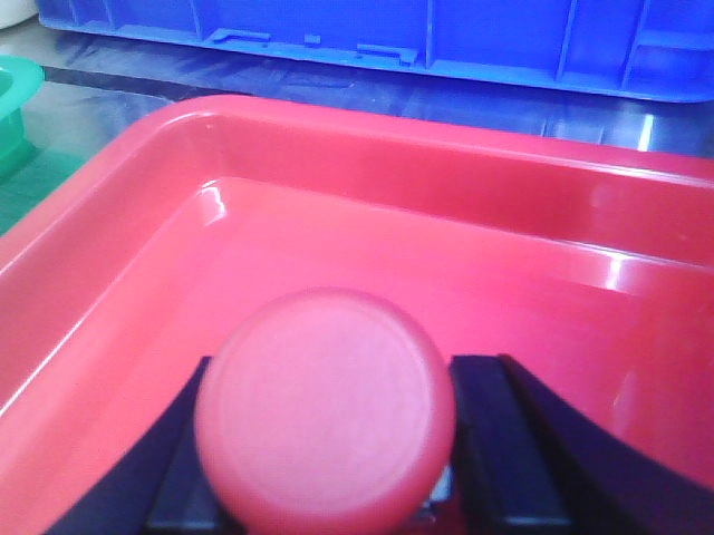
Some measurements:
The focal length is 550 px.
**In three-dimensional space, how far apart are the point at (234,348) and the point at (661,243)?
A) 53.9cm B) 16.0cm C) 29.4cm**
B)

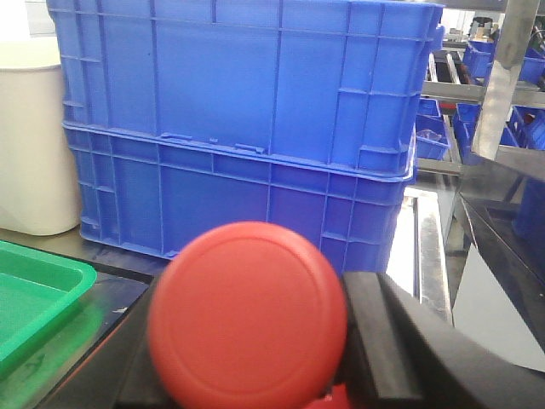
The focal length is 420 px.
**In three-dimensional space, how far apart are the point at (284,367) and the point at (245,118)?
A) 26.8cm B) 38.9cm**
B)

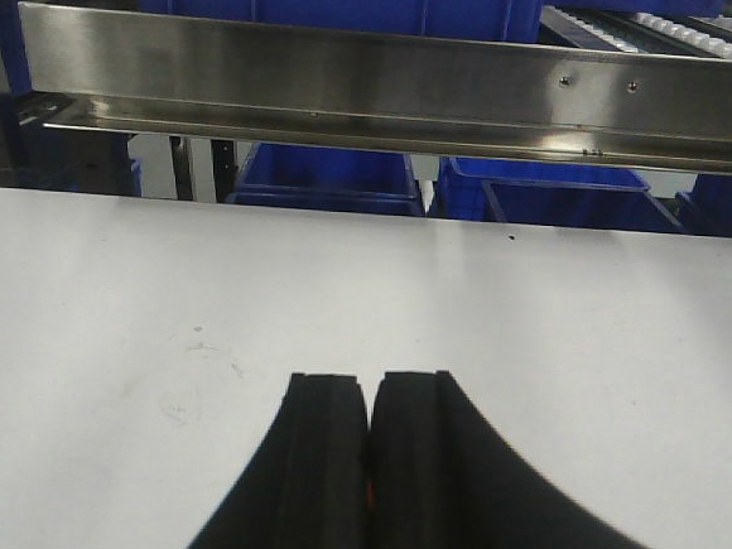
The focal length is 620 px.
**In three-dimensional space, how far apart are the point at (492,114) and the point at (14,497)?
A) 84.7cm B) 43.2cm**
B)

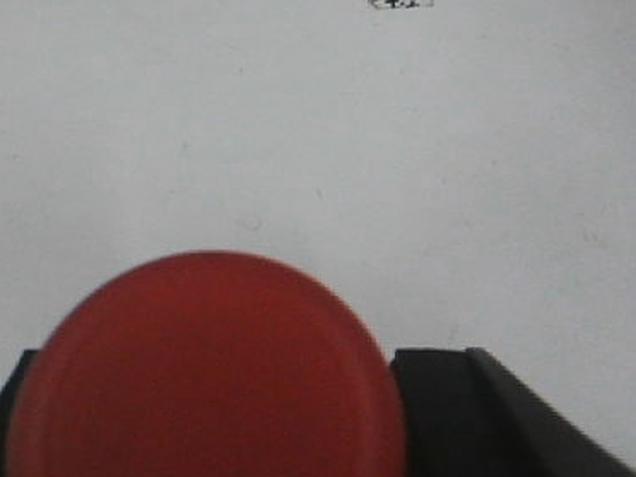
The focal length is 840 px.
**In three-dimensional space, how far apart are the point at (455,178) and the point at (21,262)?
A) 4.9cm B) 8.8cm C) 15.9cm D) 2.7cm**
B)

